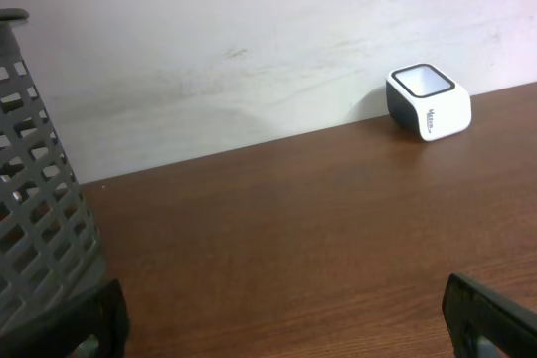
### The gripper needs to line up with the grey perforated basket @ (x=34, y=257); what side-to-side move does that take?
Centering the tool tip on the grey perforated basket @ (x=34, y=257) calls for a sideways translation of 227 millimetres to the left.

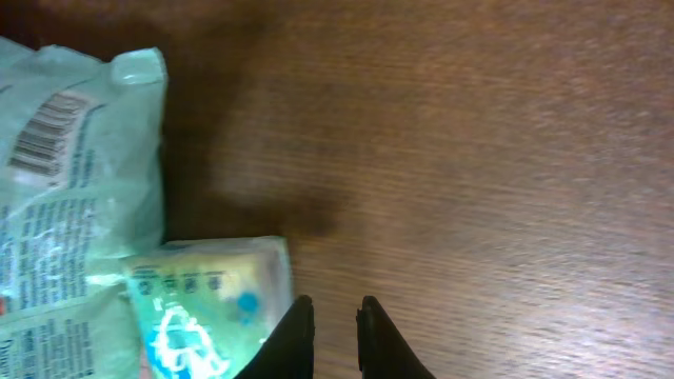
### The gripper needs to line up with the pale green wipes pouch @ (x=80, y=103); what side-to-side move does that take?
Centering the tool tip on the pale green wipes pouch @ (x=80, y=103) calls for a sideways translation of 74 millimetres to the left.

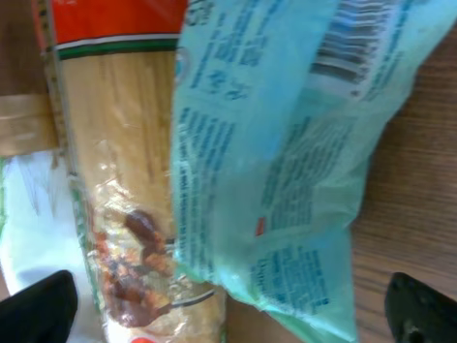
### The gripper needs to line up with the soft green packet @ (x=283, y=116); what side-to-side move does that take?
Centering the tool tip on the soft green packet @ (x=283, y=116) calls for a sideways translation of 14 millimetres to the right.

